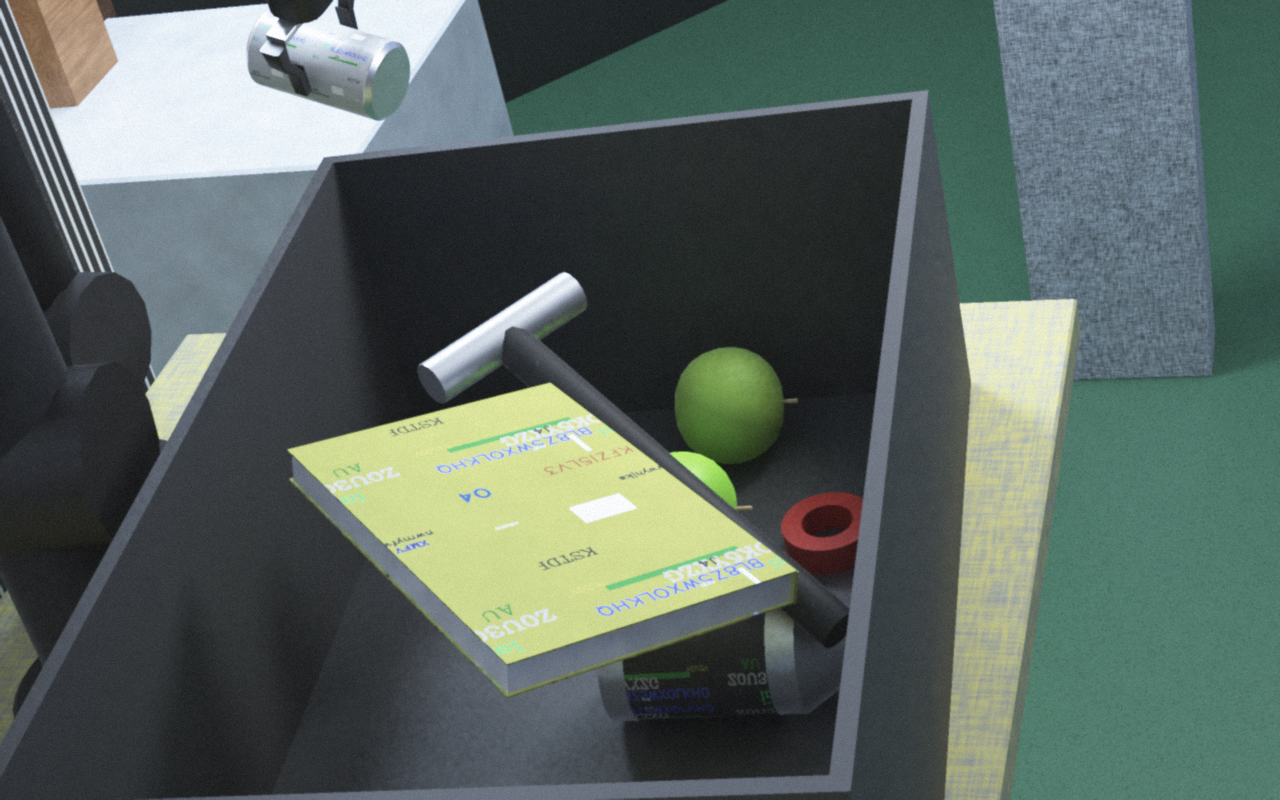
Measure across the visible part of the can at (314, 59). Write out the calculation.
Actual size ≈ 13.4 cm
Edge pixels: (248, 39), (407, 87)
Size in the image = √((407 − 248)² + (87 − 39)²) = 166 px
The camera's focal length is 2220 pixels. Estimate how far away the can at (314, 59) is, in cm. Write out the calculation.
Distance = focal length × actual size ÷ size in the image = 2220 × 13.4 ÷ 166 = 179.2 cm
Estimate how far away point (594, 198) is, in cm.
143.8
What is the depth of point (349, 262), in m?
1.469
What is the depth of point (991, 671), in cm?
125.0
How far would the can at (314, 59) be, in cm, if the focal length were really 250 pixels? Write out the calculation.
Distance = focal length × actual size ÷ size in the image = 250 × 13.4 ÷ 166 = 20.2 cm
